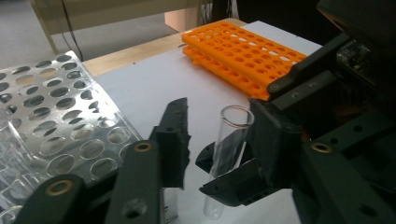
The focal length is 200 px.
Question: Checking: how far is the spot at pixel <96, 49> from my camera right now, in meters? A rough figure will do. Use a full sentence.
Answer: The distance between the lens and the spot at pixel <96, 49> is 1.78 meters.

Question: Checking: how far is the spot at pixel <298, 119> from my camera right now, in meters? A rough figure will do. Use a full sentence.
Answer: The distance between the lens and the spot at pixel <298, 119> is 0.11 meters.

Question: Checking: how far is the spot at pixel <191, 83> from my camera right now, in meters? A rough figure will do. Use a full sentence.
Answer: The distance between the lens and the spot at pixel <191, 83> is 0.36 meters.

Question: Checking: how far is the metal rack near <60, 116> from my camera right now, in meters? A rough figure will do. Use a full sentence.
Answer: The distance between the lens and the metal rack near <60, 116> is 0.19 meters.

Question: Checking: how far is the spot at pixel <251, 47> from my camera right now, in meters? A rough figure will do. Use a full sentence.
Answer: The distance between the lens and the spot at pixel <251, 47> is 0.36 meters.

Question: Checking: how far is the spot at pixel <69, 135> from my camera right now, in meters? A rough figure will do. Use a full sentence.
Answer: The distance between the lens and the spot at pixel <69, 135> is 0.17 meters.

